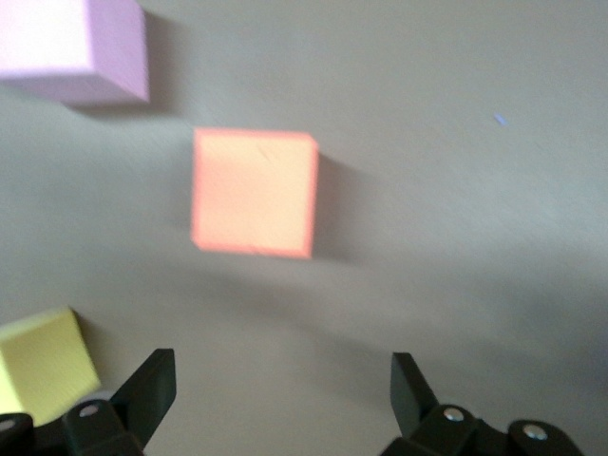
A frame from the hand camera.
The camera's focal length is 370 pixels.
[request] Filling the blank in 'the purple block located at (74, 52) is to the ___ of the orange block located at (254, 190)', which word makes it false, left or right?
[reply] right
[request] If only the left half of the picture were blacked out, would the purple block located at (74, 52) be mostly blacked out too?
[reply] yes
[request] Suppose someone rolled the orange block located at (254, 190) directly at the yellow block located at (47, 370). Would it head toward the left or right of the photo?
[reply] left
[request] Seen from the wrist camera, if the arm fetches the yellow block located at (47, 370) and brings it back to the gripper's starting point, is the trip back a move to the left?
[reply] no
